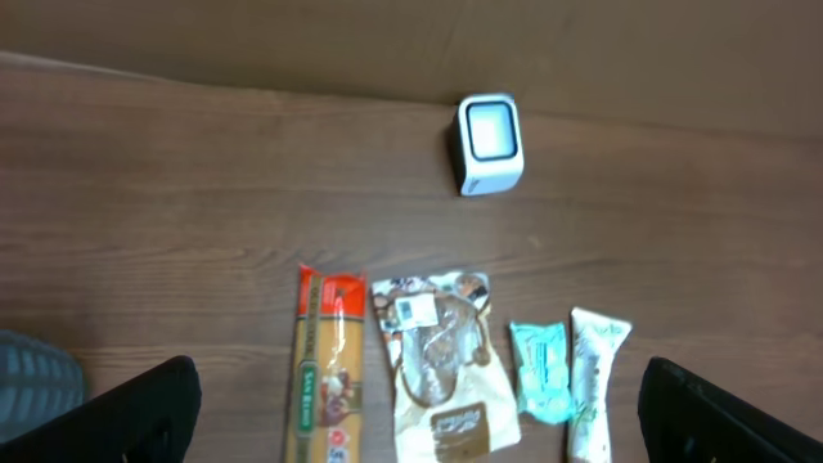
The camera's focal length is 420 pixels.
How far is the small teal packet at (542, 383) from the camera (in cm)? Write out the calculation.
Physical size ≈ 11.9 cm
Edge pixels: (537, 326), (546, 421)
Apparent size = √((546 - 537)² + (421 - 326)²) = 95 px
Distance = focal length · physical size / apparent size = 420 · 11.9 / 95 = 52.6 cm
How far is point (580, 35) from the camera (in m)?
0.557
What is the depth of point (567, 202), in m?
0.662
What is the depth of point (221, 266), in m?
0.528
